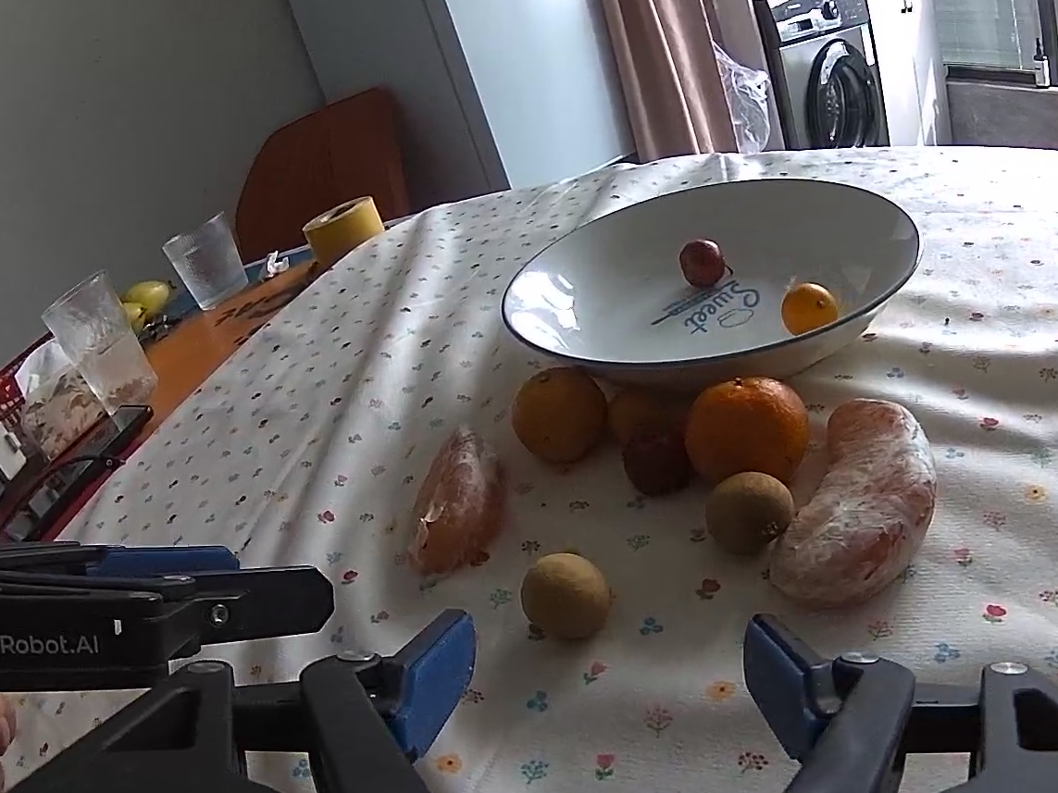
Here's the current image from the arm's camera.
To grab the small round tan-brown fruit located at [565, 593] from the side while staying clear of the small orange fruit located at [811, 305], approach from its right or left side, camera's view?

left

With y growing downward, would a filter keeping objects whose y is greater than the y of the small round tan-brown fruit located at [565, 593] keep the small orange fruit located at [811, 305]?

no

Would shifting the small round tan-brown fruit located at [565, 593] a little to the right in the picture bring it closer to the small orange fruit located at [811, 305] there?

yes

